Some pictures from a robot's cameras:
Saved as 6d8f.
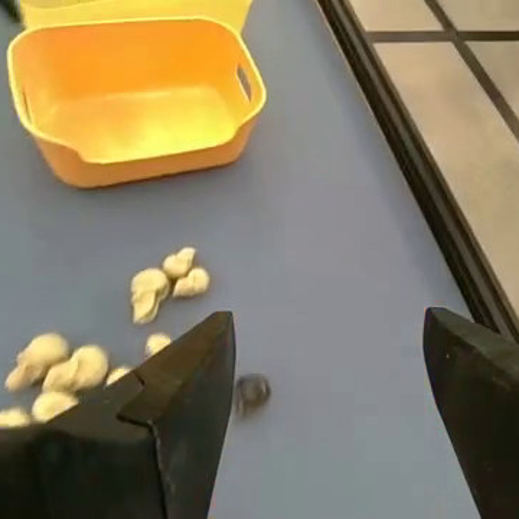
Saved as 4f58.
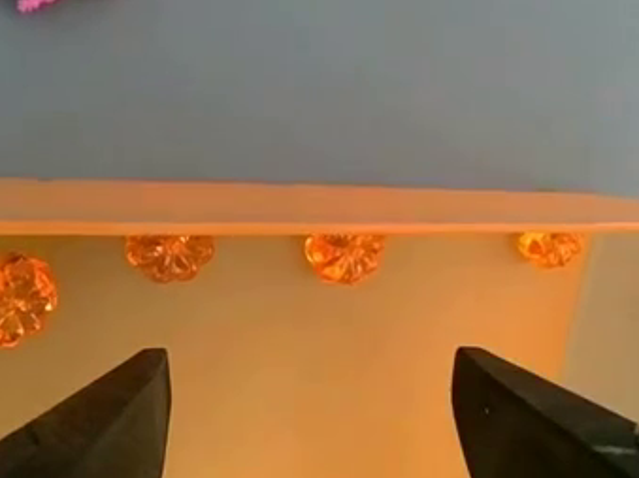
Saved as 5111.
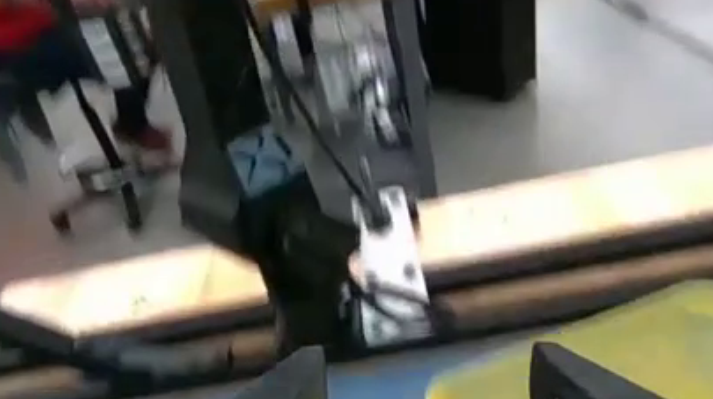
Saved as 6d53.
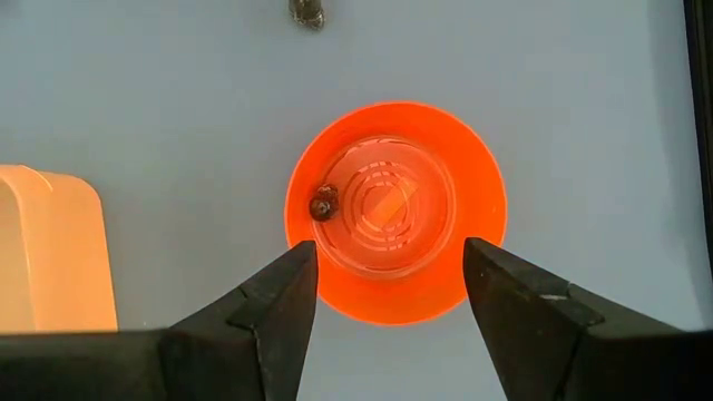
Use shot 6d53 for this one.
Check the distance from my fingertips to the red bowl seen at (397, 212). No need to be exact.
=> About 12 centimetres.
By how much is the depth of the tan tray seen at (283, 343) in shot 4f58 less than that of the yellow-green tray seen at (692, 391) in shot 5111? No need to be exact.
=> 16 centimetres.
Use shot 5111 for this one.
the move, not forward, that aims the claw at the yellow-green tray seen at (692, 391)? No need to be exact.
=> 18 centimetres right, 13 centimetres down.
